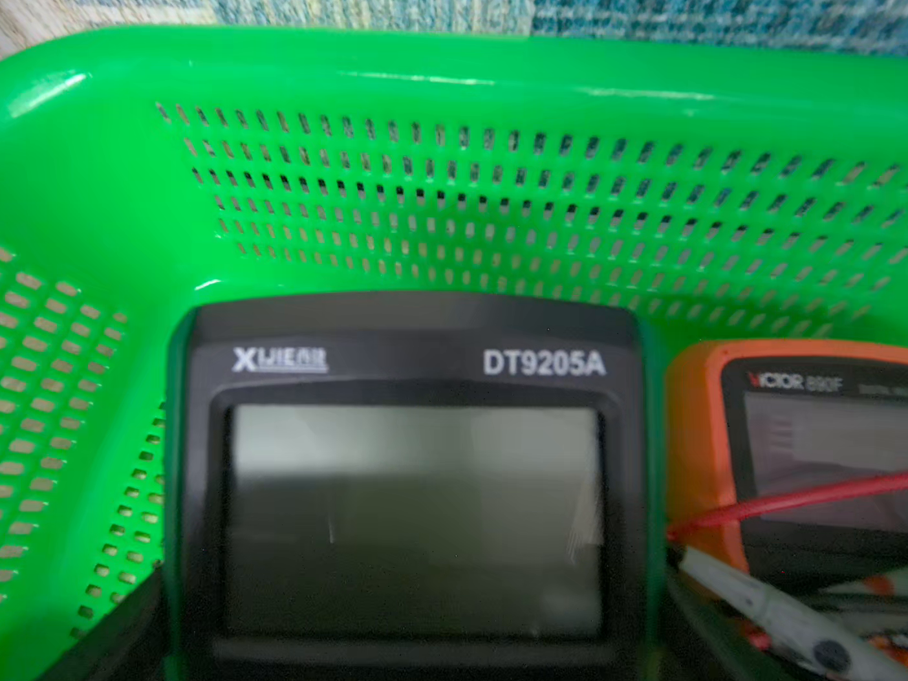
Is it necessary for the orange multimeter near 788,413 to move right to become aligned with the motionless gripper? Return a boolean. false
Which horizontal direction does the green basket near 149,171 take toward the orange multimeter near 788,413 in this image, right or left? right
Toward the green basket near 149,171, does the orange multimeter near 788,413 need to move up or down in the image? up
